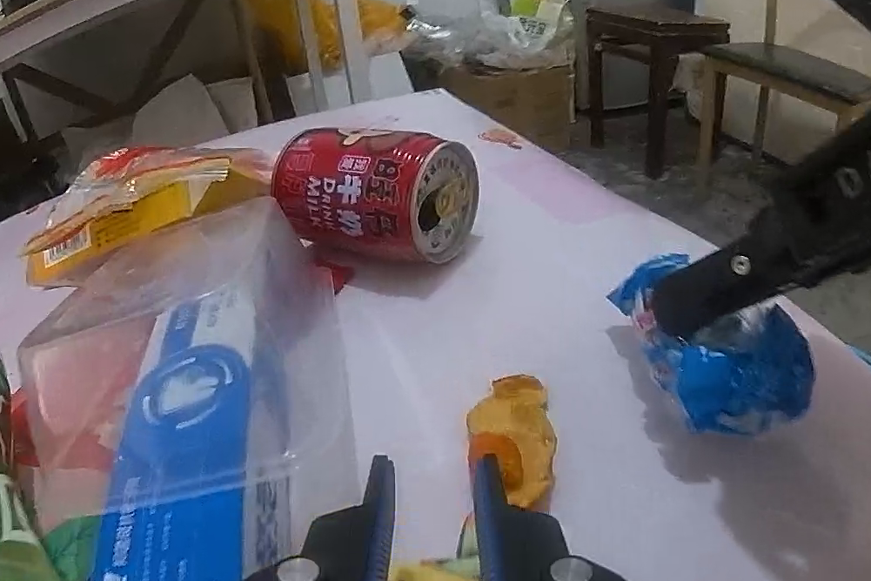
Would panning the wrist camera slightly right bring the blue wrapper nearer the image centre?

yes

To hide the blue wrapper, which half of the photo should you cover, the left or right?

right

